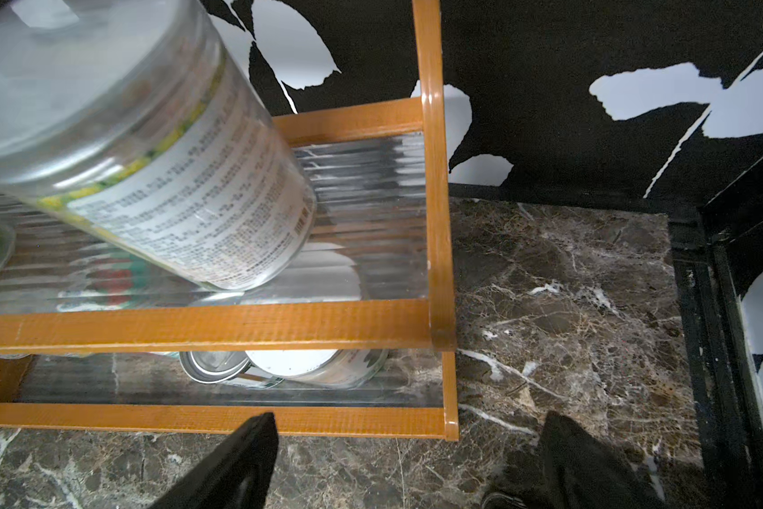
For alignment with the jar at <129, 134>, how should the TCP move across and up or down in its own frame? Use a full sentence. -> It's 76 mm to the left and 79 mm up in the gripper's frame.
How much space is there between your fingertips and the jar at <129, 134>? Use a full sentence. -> The straight-line distance between the gripper tips and the jar at <129, 134> is 112 mm.
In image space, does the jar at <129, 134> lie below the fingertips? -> No.
